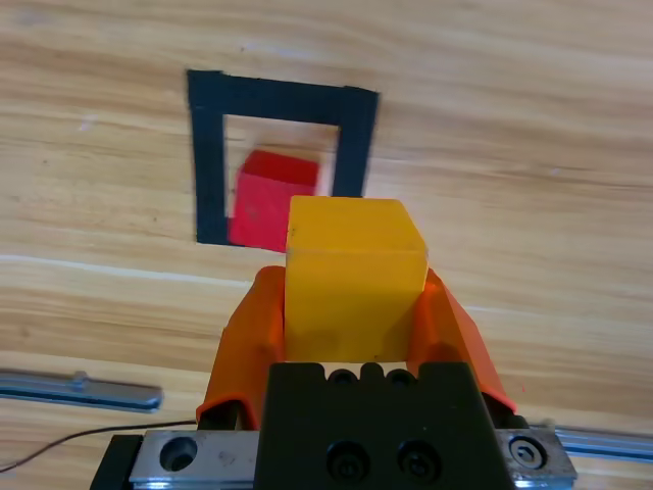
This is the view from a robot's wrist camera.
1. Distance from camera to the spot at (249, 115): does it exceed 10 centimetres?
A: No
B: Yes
B
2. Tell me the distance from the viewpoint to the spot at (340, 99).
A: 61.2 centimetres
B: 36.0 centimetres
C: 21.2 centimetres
C
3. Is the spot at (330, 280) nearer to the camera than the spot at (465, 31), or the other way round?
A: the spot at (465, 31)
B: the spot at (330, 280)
B
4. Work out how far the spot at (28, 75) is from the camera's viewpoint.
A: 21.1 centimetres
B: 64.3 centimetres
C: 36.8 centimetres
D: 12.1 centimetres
A
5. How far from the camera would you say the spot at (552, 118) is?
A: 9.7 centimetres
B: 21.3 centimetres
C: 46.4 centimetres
B
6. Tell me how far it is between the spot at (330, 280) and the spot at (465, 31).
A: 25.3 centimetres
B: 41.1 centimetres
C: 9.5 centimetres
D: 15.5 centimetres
D
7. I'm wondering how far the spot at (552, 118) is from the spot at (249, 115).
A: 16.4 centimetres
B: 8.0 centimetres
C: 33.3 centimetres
A
